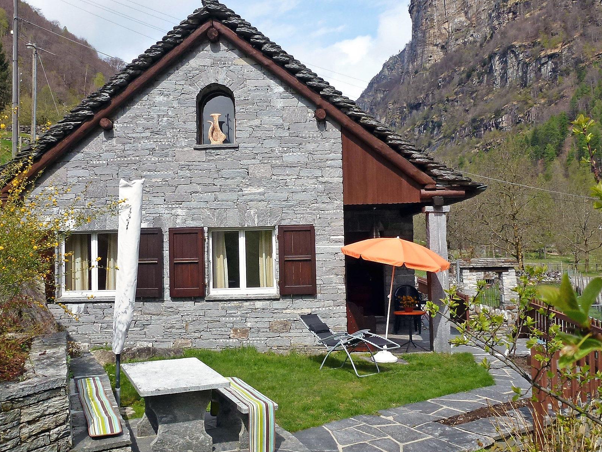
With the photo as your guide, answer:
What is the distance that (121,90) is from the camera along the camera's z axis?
31.4 ft

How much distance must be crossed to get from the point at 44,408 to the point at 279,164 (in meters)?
6.37

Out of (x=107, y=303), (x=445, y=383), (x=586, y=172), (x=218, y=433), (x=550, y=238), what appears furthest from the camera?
(x=586, y=172)

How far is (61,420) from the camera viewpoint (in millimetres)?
4182

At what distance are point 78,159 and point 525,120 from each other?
7900 cm

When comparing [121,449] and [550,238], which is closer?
[121,449]

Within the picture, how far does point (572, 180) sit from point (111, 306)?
45.3 m

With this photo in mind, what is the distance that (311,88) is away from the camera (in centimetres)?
979

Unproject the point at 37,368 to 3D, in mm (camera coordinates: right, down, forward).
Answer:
(-2346, 1270, 4667)

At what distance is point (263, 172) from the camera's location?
31.8ft

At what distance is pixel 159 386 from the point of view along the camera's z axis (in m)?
4.99

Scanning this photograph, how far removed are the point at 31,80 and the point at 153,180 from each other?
126 feet

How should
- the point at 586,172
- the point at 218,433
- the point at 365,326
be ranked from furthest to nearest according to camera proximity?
the point at 586,172 > the point at 365,326 > the point at 218,433

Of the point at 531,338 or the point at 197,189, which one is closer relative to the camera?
the point at 531,338

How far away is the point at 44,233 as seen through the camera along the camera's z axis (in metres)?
6.20

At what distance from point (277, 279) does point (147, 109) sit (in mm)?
3971

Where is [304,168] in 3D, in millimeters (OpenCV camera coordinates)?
(64, -1065, 9757)

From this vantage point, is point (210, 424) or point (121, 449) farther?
point (210, 424)

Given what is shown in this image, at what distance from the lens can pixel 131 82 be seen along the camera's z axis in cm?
957

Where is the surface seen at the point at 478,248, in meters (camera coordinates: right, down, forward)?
(10.36, 1.29, 31.65)

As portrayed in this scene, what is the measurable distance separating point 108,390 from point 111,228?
177 inches

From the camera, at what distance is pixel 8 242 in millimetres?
5440

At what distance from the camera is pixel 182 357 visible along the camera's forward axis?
8.93 meters
